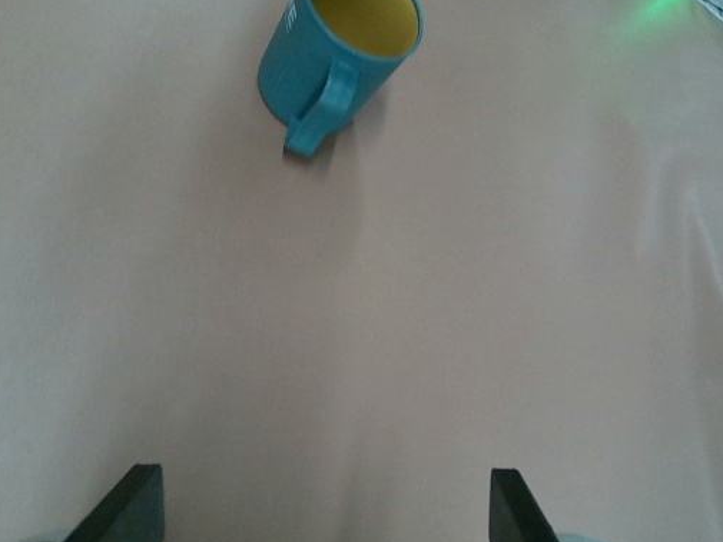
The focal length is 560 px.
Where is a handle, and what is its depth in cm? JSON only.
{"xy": [325, 115], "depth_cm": 32.4}
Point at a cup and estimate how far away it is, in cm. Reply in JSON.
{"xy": [351, 25], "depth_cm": 36.7}
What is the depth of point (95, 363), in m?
0.283
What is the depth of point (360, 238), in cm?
38.4
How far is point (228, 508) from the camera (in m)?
0.292
